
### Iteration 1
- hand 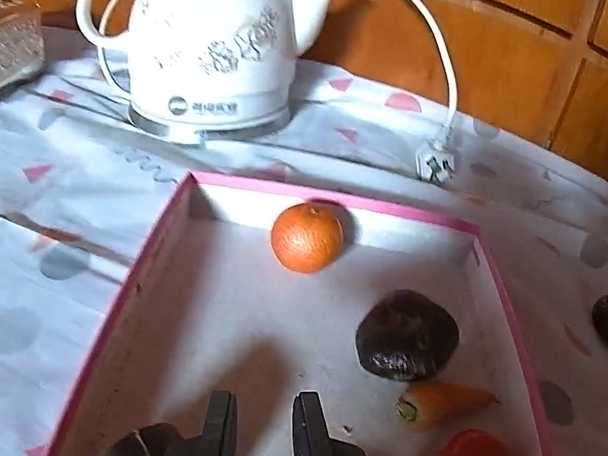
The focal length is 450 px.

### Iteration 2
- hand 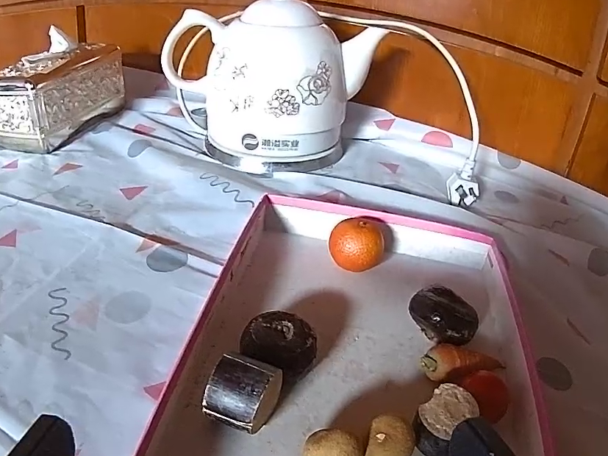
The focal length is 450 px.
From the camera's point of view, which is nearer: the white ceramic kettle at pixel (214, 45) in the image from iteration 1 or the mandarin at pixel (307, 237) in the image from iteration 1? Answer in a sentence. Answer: Between the white ceramic kettle at pixel (214, 45) in the image from iteration 1 and the mandarin at pixel (307, 237) in the image from iteration 1, the one more in the foreground is the mandarin.
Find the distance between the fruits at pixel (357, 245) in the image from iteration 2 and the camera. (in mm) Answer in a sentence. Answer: Seen from the camera, the fruits at pixel (357, 245) in the image from iteration 2 lies at a depth of 303 millimetres.
